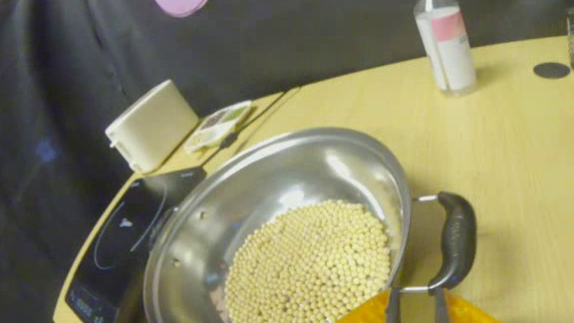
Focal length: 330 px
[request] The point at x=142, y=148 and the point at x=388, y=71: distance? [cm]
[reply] 60.6cm
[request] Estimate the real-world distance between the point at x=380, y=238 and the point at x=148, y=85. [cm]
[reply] 97.7cm
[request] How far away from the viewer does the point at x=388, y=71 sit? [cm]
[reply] 54.9cm
